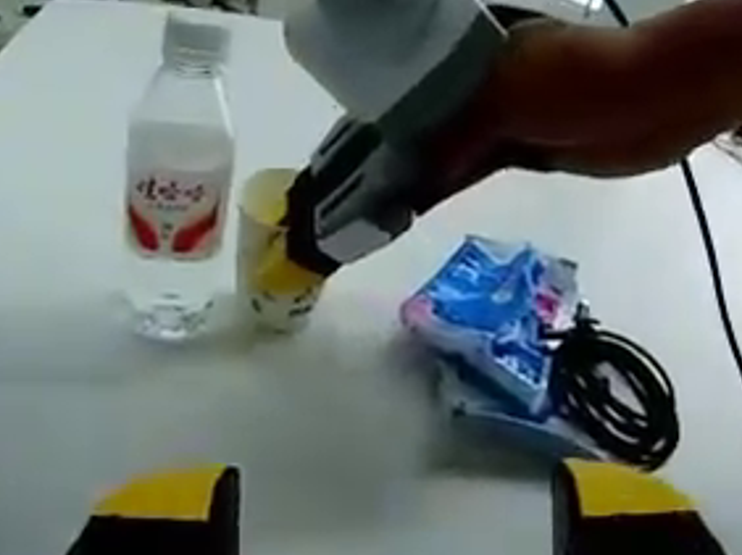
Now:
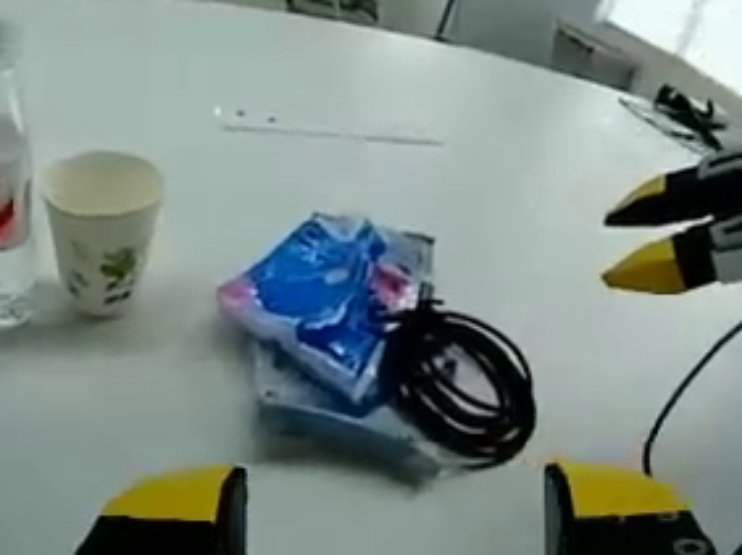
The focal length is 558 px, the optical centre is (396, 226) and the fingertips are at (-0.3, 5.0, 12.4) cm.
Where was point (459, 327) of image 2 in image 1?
[610, 345]
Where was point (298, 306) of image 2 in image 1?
[483, 322]
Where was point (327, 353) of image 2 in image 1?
[511, 367]
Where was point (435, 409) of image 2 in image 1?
[599, 418]
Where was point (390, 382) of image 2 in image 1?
[559, 395]
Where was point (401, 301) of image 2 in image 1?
[556, 320]
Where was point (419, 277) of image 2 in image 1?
[572, 298]
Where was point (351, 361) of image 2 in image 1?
[528, 375]
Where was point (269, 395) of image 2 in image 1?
[462, 406]
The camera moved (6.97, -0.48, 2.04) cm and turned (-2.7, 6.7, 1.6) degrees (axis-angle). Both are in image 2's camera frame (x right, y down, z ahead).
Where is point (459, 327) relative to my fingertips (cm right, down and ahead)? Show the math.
Match in image 1: (610, 345)
Lens distortion: too large to triangulate
Estimated depth ≈ 37.9 cm
Right of the camera = (x - centre x) · depth / focal length = (459 - 396) · 37.9 / 558 = 4.3 cm
Down from the camera = (y - centre y) · depth / focal length = (327 - 226) · 37.9 / 558 = 6.9 cm
Offset = (right, down, depth) - fingertips = (4.3, 6.9, 37.9) - (-0.3, 5.0, 12.4) = (4.6, 1.9, 25.5) cm
If I closed now, would that point be between the fingertips? no
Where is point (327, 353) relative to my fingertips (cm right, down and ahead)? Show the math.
Match in image 1: (511, 367)
Lens distortion: small
Corrected for the turn = (511, 367) rotated by (2.7, -6.7, -1.6) degrees = (447, 335)
Shift in x = 447 - 327 = 120 px
Pixels from centre = 447 - 396 = 51 px
Depth = (focal length · move right - pixels from centre · move ahead) / shift = (558 · 6.97 - 51 · 2.04) / 120 = (3889.26 - 104.04) / 120 = 3785.22 / 120 = 31.5 cm
Right of the camera ≈ -4.0 cm
Down from the camera ≈ 7.4 cm
Offset = (right, down, depth) - fingertips = (-4.0, 7.4, 31.5) - (-0.3, 5.0, 12.4) = (-3.7, 2.4, 19.1) cm
If I closed now, would that point be between the fingertips? no
